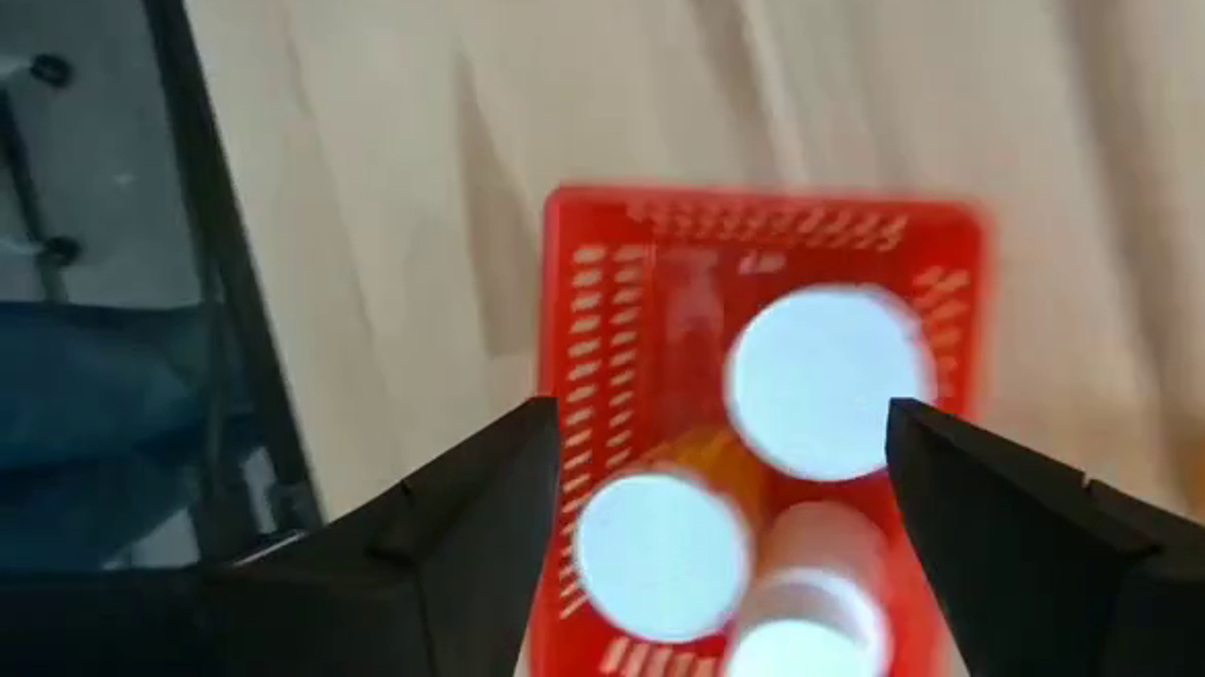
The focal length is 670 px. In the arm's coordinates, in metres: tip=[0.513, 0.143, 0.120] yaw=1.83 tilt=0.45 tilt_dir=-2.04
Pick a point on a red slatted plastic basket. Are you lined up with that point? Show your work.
Red slatted plastic basket: pixel (920, 258)
Where the gripper would land: (786, 376)
Error right in the picture ≈ 0.029 m
Error up in the picture ≈ 0.027 m
Picture right, in the arm's axes = (cos(yaw), sin(yaw)) = (cos(1.83), sin(1.83)) = (-0.256, 0.967)
Picture up, in the arm's axes = (-sin(yaw), cos(yaw)) = (-0.967, -0.256)
Move = error right × picture right + error up × picture up = 0.029 × (-0.256, 0.967) + 0.027 × (-0.967, -0.256) = (-0.034, 0.021) m
New position = tip + move = (0.513, 0.143) + (-0.034, 0.021) = (0.479, 0.164) m
Distance to move = √((-0.034)² + 0.021²) = 0.040 m
Lined up (within 0.02 m)? 0.040 ≥ 0.02, so no
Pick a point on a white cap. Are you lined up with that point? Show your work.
White cap: pixel (829, 350)
Where the gripper would land: (786, 376)
Error right in the picture ≈ 0.010 m
Error up in the picture ≈ 0.006 m
Picture right, in the arm's axes = (cos(yaw), sin(yaw)) = (cos(1.83), sin(1.83)) = (-0.256, 0.967)
Picture up, in the arm's axes = (-sin(yaw), cos(yaw)) = (-0.967, -0.256)
Move = error right × picture right + error up × picture up = 0.010 × (-0.256, 0.967) + 0.006 × (-0.967, -0.256) = (-0.008, 0.008) m
New position = tip + move = (0.513, 0.143) + (-0.008, 0.008) = (0.505, 0.151) m
Distance to move = √((-0.008)² + 0.008²) = 0.011 m
Lined up (within 0.02 m)? 0.011 < 0.02, so yes
